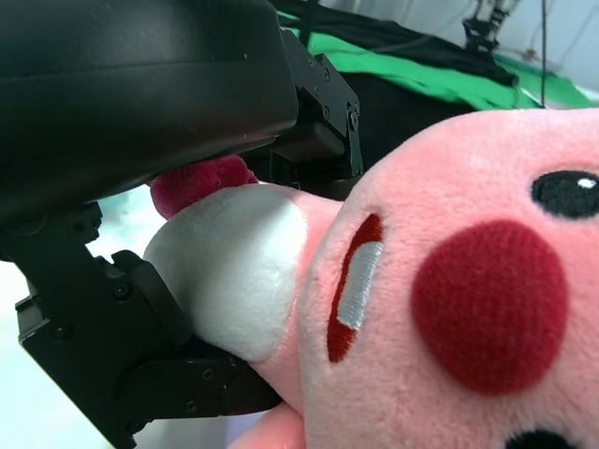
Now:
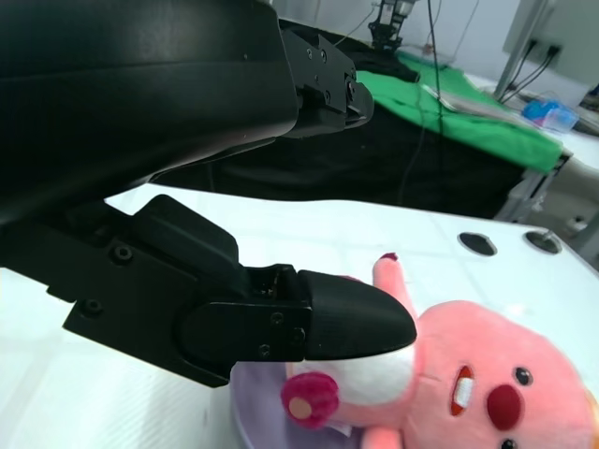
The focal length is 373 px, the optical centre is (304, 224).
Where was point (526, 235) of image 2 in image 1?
out of view
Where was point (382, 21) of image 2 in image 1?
[479, 18]
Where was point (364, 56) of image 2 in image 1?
[452, 55]
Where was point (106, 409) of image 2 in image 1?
[63, 421]
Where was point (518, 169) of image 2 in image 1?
out of view
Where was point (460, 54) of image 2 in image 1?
[569, 63]
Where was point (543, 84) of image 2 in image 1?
out of view
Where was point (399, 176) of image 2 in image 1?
hidden
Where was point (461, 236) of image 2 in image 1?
hidden
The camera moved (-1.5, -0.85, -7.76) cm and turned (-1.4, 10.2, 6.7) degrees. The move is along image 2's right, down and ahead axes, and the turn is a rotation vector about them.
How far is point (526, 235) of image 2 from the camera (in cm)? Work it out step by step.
Same point in image 1: out of view, so can't triangulate
Depth by eye ≈ 65.3 cm
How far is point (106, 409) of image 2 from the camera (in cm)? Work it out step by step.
Same point in image 1: (63, 421)
Lens distortion: small
With the camera's turn undone = (63, 421) rotated by (1.4, -10.2, -6.7) degrees = (-10, 470)
Parallax in x = -10 - 106 = -116 px
Pixels from centre = -10 - 304 = -314 px
Depth = (focal length × move right - pixels from centre × move ahead) / parallax = (373 × (-1.5) - (-314) × (-7.76)) / (-116) = (-559.5 - 2436.64) / (-116) = -2996.14 / (-116) = 25.8 cm
